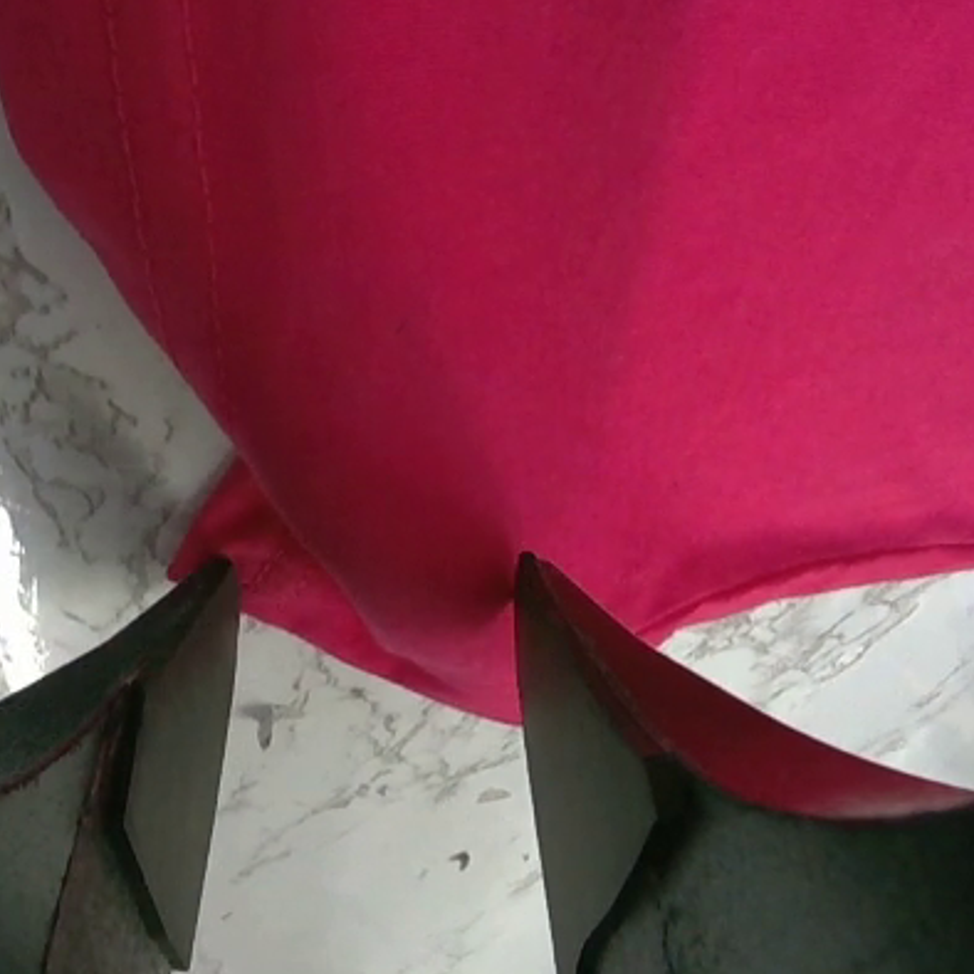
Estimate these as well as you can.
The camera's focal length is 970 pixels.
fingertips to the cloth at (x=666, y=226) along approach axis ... 0.032 m
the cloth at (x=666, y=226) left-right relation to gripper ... Right
